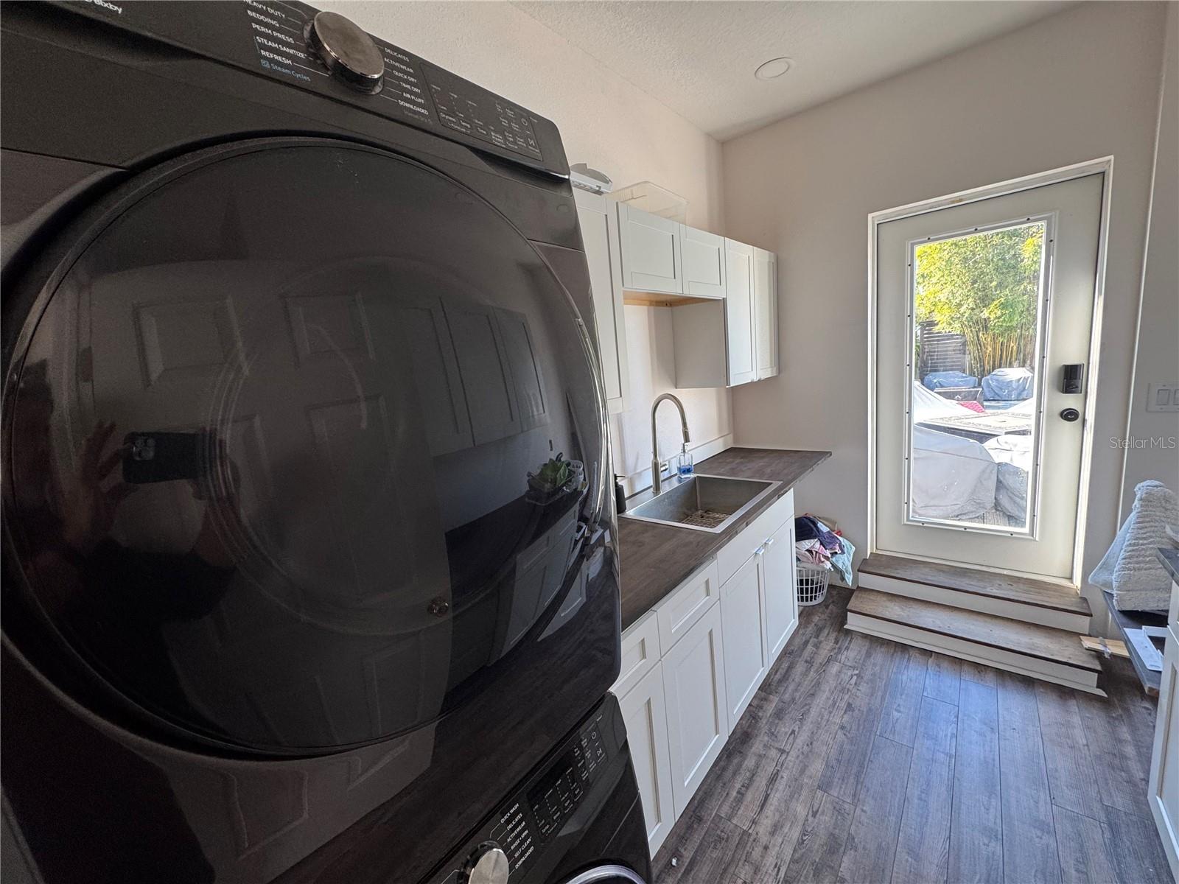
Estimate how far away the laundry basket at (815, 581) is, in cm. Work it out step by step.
Endpoints: (813, 563), (813, 606)
True size ~ 24.3 cm
Size in the image = 606 - 563 = 43 px
Focal length ~ 480 px
Depth = focal length * true size / size in the image = 480 * 24.3 / 43 = 271.3 cm
